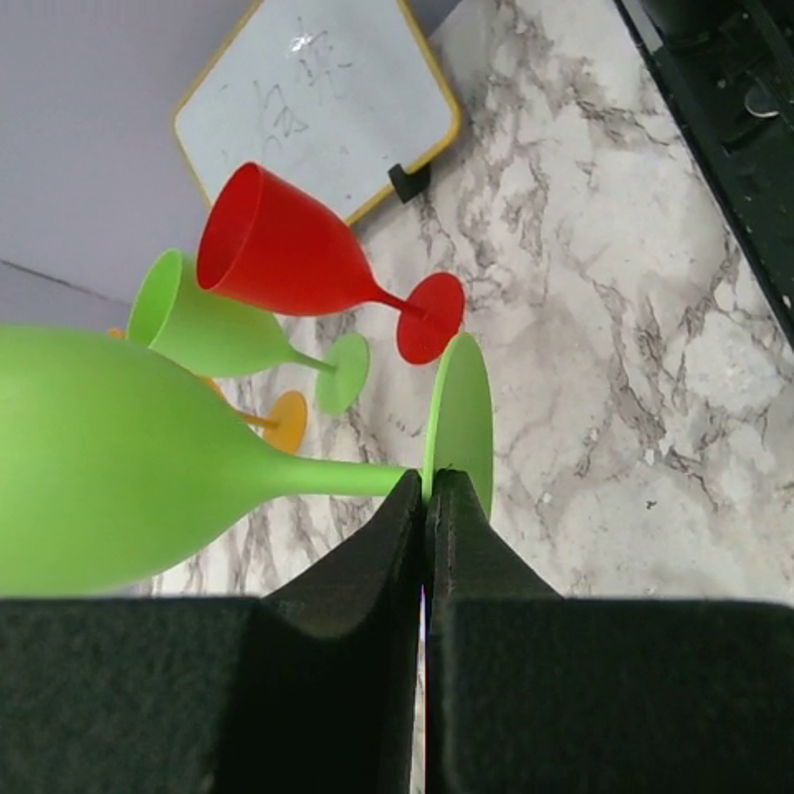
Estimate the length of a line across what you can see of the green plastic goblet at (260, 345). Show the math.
Physical size ≈ 18.3 cm
Opposite edges: (139, 289), (360, 392)
Size in the image = √((360 − 139)² + (392 − 289)²) = 244 px
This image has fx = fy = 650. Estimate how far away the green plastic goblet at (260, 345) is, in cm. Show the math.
Depth = focal length × physical size / size in the image = 650 × 18.3 / 244 = 48.8 cm
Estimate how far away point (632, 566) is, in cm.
32.5
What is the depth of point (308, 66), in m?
0.556
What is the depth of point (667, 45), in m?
0.393
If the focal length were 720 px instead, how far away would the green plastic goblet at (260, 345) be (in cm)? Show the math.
Depth = focal length × physical size / size in the image = 720 × 18.3 / 244 = 54.0 cm
